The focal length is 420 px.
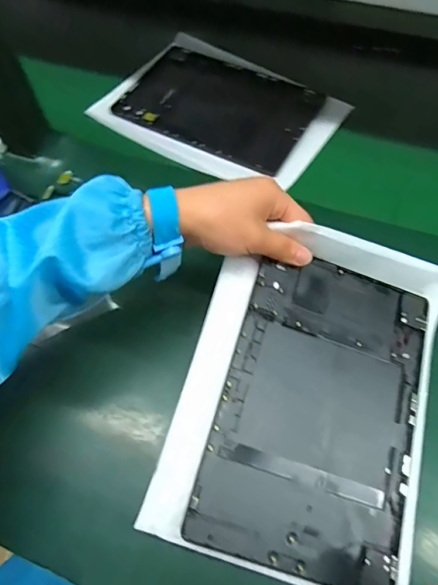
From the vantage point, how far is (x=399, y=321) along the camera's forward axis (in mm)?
364

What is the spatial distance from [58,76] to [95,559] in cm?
55.0

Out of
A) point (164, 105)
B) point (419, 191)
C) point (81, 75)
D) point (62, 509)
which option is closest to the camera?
point (62, 509)

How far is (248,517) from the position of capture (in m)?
0.297

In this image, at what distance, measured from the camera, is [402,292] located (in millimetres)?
373

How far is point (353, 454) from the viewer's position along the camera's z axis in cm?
31.9

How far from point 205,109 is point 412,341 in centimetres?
37.7

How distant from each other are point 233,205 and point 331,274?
4.49 inches

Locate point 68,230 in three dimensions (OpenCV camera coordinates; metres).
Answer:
(-0.097, -0.040, 0.271)

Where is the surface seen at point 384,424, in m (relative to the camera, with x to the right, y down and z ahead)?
(0.132, 0.105, 0.333)

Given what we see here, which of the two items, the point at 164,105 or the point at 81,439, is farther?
the point at 164,105

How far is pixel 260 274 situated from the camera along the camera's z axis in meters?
0.352

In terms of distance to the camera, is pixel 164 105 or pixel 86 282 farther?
pixel 164 105

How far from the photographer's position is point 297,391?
1.076ft

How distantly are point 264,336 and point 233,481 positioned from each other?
0.110m

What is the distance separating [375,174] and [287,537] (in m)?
0.356

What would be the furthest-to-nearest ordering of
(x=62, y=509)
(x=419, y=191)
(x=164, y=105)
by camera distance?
(x=164, y=105), (x=419, y=191), (x=62, y=509)

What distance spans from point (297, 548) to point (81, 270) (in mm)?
243

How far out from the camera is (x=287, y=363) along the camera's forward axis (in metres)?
0.334

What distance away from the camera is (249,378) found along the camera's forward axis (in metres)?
0.326

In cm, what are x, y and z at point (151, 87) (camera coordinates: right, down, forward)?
(-8.8, -26.8, 54.7)

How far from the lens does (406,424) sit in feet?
1.099

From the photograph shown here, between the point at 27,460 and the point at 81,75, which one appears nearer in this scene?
the point at 27,460
